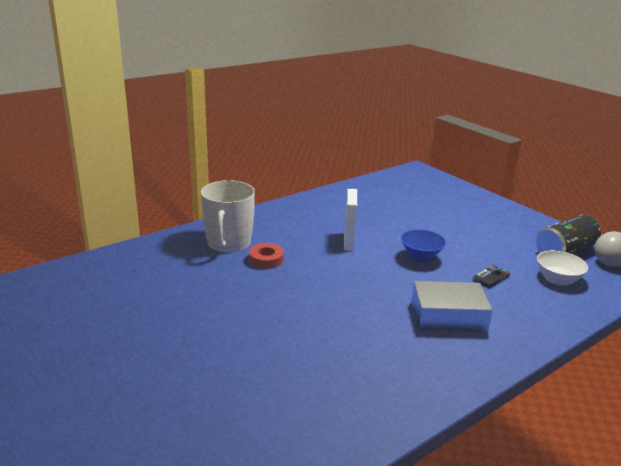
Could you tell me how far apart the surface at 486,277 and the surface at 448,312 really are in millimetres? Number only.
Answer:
186
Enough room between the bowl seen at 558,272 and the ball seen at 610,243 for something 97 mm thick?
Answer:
No
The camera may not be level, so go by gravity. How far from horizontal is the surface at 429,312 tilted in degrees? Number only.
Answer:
89
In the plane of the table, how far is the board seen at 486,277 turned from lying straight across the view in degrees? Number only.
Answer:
42
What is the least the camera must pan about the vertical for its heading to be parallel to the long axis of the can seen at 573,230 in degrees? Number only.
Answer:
55
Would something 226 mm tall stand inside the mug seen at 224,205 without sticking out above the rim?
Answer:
No
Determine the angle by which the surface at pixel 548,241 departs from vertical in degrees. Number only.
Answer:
0
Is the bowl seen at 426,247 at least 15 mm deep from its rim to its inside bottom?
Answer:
Yes
